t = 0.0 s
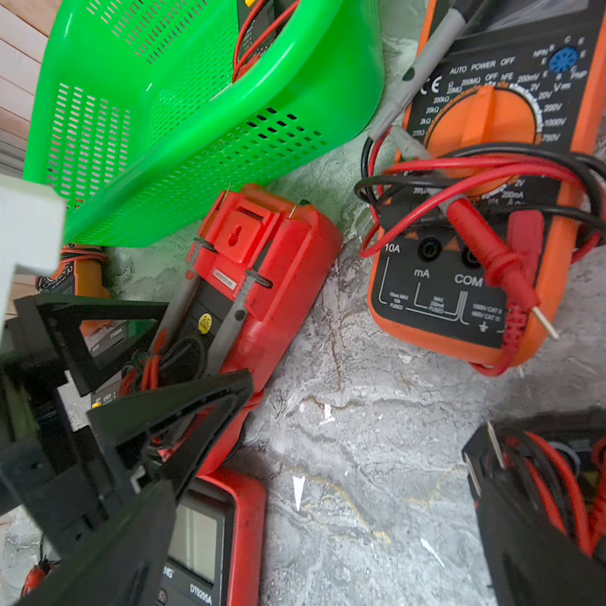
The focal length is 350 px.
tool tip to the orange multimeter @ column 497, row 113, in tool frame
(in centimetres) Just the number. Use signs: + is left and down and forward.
-6.6, -9.0, +9.4
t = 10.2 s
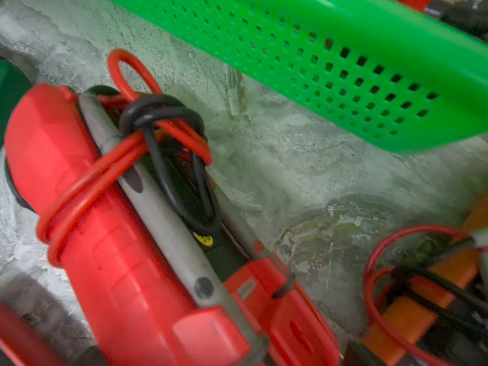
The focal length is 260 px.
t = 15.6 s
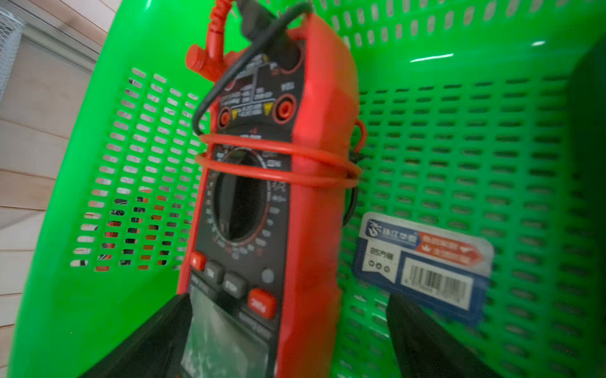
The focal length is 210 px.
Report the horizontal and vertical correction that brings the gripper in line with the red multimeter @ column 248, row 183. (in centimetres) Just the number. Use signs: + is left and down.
+1.8, -4.9
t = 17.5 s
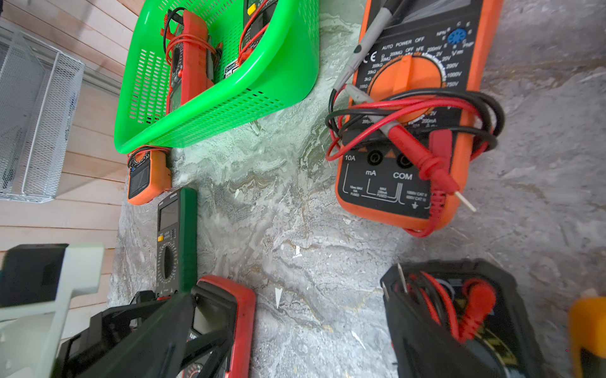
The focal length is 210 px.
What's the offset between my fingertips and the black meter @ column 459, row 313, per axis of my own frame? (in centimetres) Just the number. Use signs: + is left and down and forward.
-8.7, +1.6, +0.9
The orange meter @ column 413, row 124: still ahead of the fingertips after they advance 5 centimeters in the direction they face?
yes
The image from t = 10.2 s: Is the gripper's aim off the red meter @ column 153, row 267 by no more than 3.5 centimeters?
no
